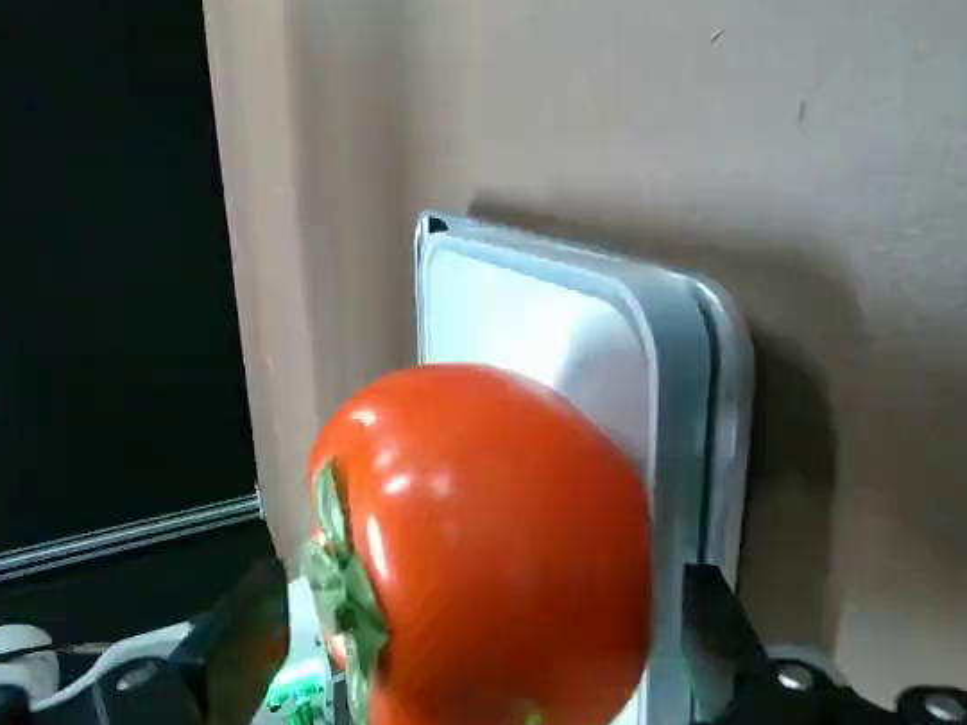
To bring the tool in line with the weighing plate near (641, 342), nudge it right.
For the fingers to line up with the tomato, the hand should shift 0.3 centimetres to the right.
Aligning the fingers with the weighing plate, as seen in the wrist camera, takes a vertical move of 5.2 centimetres up.
The depth of the weighing plate is 15.0 centimetres.
